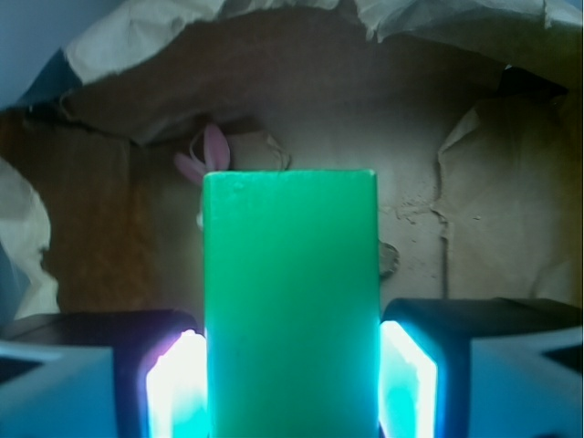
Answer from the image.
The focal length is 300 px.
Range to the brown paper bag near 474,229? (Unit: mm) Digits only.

181

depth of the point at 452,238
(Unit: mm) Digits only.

184

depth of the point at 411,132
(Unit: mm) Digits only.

184

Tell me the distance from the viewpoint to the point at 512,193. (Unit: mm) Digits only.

174

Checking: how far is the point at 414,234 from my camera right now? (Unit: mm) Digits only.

187

